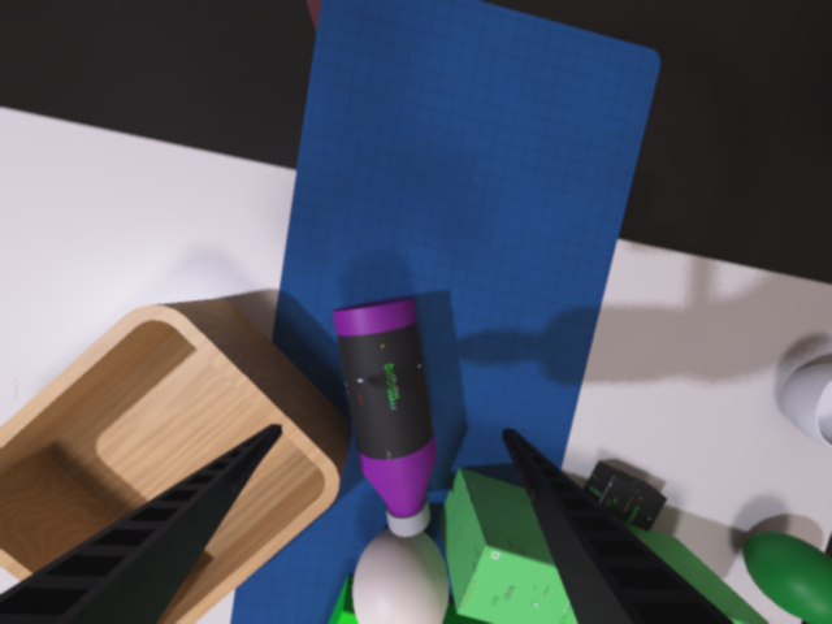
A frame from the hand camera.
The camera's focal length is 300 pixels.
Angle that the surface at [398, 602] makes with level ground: 35°
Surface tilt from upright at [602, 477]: 0°
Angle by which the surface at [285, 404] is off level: 89°
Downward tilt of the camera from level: 83°
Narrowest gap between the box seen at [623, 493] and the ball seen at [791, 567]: 0.096 metres
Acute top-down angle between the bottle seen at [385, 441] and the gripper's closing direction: 81°
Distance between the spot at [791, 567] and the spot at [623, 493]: 0.137 metres
